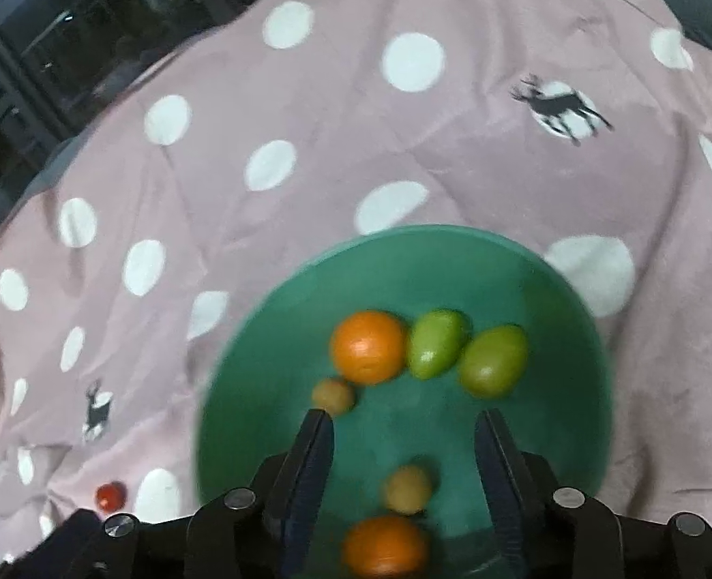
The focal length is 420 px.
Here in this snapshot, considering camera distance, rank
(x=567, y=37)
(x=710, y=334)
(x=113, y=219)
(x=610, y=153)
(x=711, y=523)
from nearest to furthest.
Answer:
(x=711, y=523), (x=710, y=334), (x=610, y=153), (x=567, y=37), (x=113, y=219)

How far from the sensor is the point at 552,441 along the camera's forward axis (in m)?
0.186

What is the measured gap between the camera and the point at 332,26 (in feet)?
1.427

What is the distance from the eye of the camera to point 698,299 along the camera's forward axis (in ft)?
0.648

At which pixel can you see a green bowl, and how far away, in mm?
(573, 321), 159 mm

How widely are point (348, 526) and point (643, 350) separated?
0.198m

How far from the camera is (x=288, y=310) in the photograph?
0.253m

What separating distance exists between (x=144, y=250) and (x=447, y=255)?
1.334ft

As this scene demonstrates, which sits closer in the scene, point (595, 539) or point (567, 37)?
point (595, 539)

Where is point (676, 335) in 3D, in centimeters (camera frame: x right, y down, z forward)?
(18.5, 2.5, 19.2)

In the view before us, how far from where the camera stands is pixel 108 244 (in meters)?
0.514

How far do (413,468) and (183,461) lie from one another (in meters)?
0.204

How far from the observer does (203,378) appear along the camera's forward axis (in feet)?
0.990

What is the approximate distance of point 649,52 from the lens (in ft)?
1.049

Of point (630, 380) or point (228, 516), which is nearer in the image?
point (228, 516)

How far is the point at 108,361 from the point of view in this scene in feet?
1.458

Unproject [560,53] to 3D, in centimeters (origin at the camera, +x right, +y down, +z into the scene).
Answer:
(20.1, -24.9, 34.8)

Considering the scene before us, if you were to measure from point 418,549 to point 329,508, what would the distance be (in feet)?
0.238
